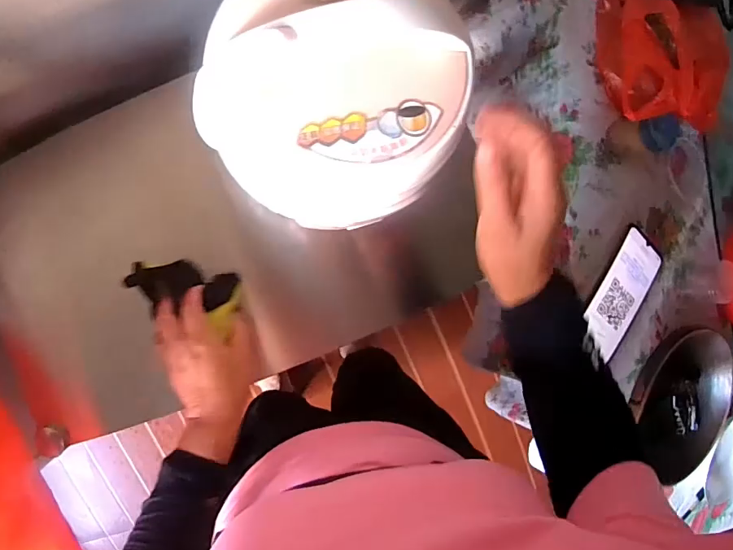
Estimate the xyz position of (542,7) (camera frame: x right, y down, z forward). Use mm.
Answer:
(271, -356, 603)

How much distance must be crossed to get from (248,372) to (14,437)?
265mm

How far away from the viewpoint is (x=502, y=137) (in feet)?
0.902

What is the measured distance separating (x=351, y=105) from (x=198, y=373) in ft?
0.856

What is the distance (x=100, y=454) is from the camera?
117.9 centimetres

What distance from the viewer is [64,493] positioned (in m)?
1.120

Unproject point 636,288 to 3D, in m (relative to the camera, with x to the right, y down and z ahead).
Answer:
(0.346, 0.026, 0.567)

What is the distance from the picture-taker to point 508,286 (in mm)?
321

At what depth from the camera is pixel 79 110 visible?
1.445 ft

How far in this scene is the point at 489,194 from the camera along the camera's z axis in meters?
0.288

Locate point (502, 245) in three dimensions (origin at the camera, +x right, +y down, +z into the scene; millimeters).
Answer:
(85, -17, 302)

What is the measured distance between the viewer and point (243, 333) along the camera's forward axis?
457mm

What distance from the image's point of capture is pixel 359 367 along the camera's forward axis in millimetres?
973

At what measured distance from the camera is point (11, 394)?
0.426 metres
